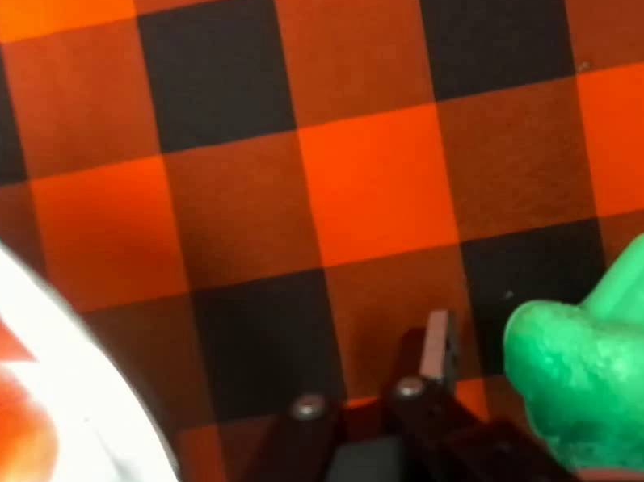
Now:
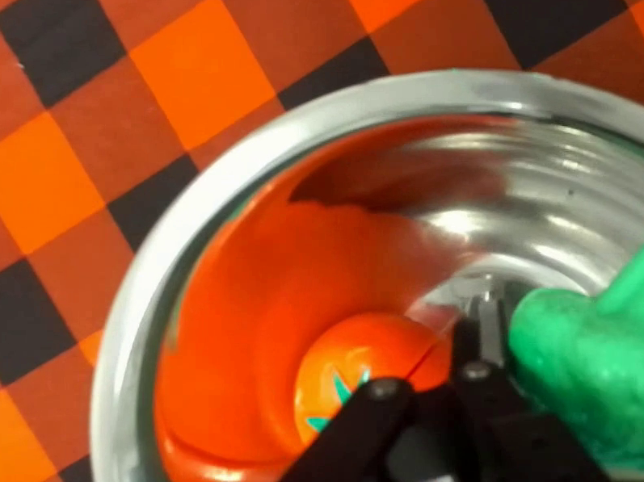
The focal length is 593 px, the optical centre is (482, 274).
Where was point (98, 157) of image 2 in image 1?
out of view
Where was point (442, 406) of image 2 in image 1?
on the gripper
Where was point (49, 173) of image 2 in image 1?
out of view
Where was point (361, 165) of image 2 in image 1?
out of view
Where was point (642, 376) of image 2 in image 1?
moved
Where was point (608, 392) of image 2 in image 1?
moved
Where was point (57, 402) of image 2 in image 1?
out of view
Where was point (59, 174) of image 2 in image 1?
out of view
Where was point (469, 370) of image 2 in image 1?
on the gripper
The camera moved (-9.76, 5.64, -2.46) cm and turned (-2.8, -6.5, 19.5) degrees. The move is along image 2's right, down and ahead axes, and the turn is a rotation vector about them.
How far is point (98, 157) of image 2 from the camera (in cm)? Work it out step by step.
In image 1: out of view, so can't triangulate
Estimated depth ≈ 23.1 cm
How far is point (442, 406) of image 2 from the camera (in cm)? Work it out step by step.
In image 1: it moves with the camera, so can't triangulate
Estimated depth ≈ 12.2 cm
